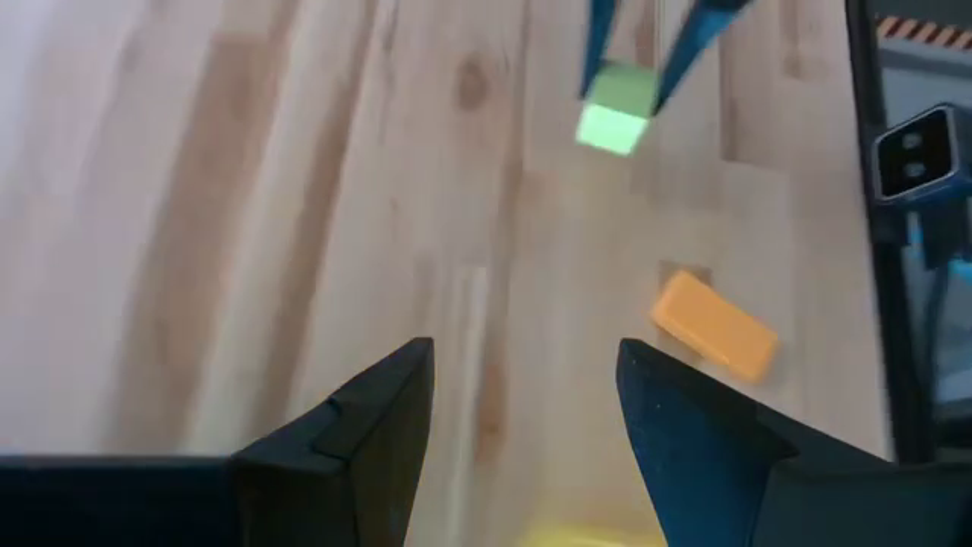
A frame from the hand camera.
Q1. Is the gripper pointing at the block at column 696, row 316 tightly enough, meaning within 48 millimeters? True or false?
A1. False.

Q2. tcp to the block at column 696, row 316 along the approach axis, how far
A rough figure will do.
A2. 140 millimeters.

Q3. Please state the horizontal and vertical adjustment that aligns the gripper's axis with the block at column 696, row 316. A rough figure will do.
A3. Right by 99 millimeters; down by 52 millimeters.

